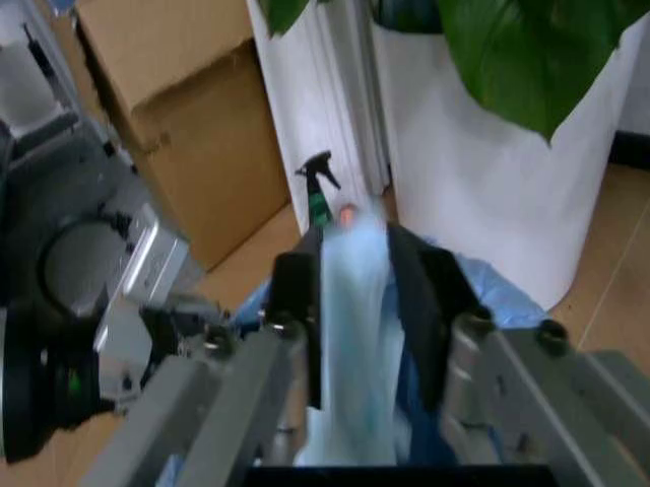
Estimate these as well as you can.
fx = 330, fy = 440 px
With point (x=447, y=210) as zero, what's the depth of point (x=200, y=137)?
12.2 in, approximately.
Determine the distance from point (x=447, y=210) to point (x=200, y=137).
It comes to 25.2 in.
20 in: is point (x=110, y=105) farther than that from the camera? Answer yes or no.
Yes.
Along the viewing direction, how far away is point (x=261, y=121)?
I'd say 38.2 in.
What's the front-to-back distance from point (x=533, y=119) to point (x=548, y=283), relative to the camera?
Approximately 9.9 in.
